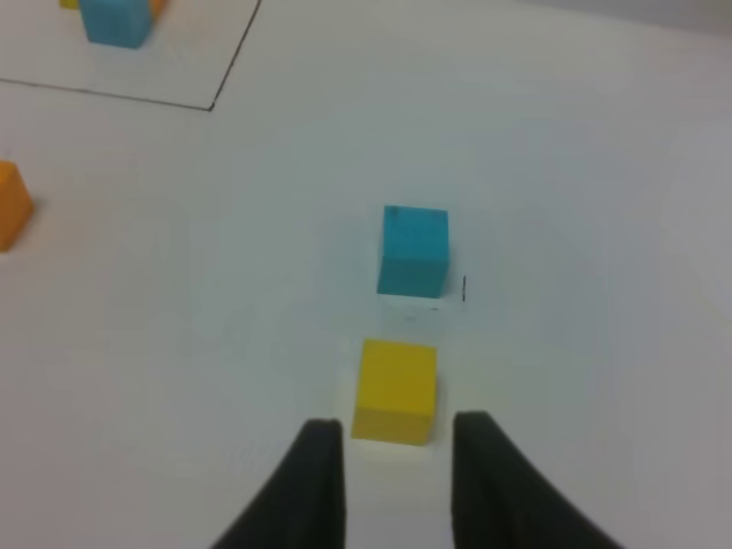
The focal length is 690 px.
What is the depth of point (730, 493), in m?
0.090
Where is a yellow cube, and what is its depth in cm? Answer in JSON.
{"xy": [395, 386], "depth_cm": 35.7}
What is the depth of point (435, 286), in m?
0.425
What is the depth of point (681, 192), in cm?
50.7
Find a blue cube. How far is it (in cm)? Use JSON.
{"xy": [412, 248], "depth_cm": 41.1}
